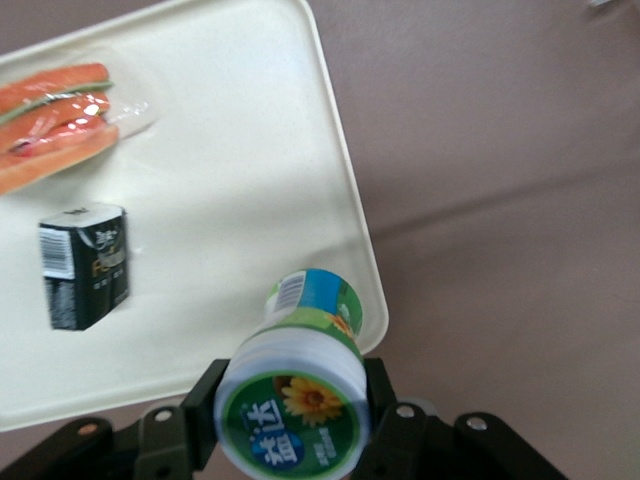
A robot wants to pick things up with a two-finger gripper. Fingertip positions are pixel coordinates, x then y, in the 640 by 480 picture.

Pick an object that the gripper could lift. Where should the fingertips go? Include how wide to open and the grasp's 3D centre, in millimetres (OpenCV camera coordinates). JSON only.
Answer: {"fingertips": [[38, 241], [143, 245]], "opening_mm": 73, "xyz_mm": [-159, 2, 260]}

